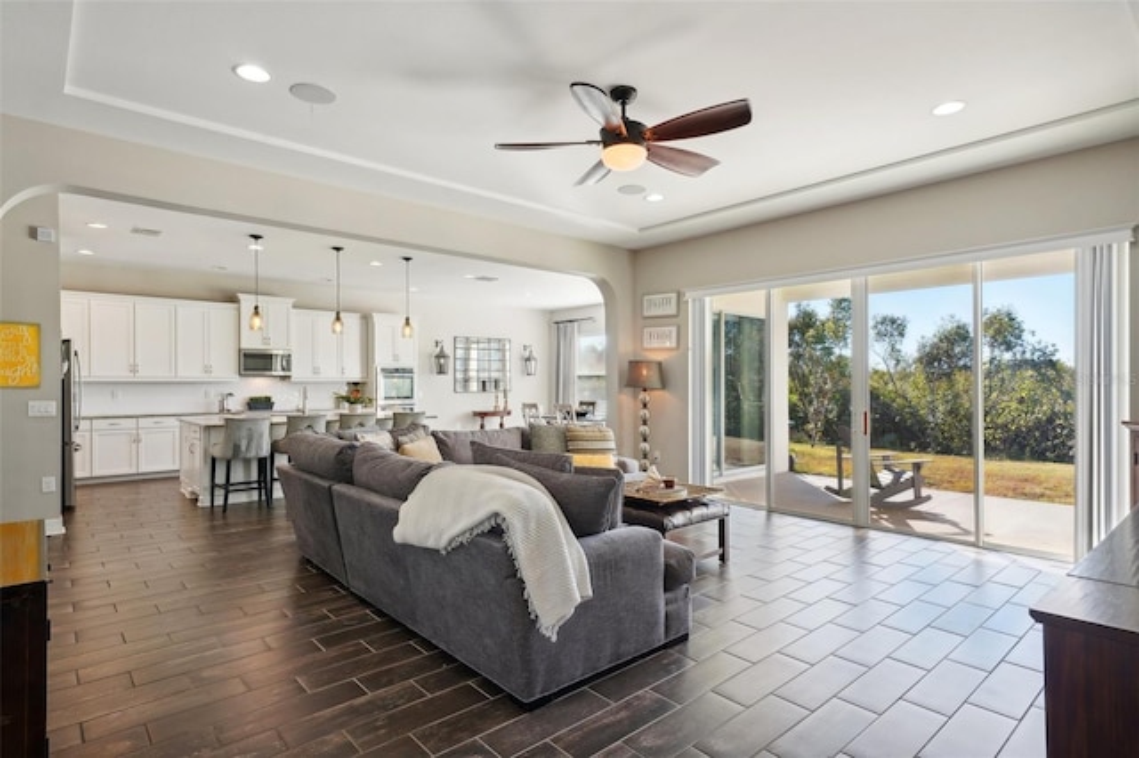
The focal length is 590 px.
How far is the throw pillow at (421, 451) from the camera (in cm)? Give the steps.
Edge pixels: (398, 451), (439, 451)
Actual span ≈ 35.3 cm
Span in the image = 439 - 398 = 41 px
Distance from the camera = focal length · actual span / span in the image = 590 · 35.3 / 41 = 508.0 cm
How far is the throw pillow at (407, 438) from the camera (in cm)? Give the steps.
Edge pixels: (392, 443), (427, 425)
Actual span ≈ 35.0 cm
Span in the image = √((427 - 392)² + (443 - 425)²) = 39 px
Distance from the camera = focal length · actual span / span in the image = 590 · 35.0 / 39 = 529.5 cm
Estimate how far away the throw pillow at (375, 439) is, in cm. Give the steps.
Edge pixels: (356, 433), (394, 443)
Actual span ≈ 35.0 cm
Span in the image = √((394 - 356)² + (443 - 433)²) = 39 px
Distance from the camera = focal length · actual span / span in the image = 590 · 35.0 / 39 = 529.5 cm
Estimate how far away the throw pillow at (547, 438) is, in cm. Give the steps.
Edge pixels: (529, 438), (566, 438)
Actual span ≈ 38.1 cm
Span in the image = 566 - 529 = 37 px
Distance from the camera = focal length · actual span / span in the image = 590 · 38.1 / 37 = 607.5 cm
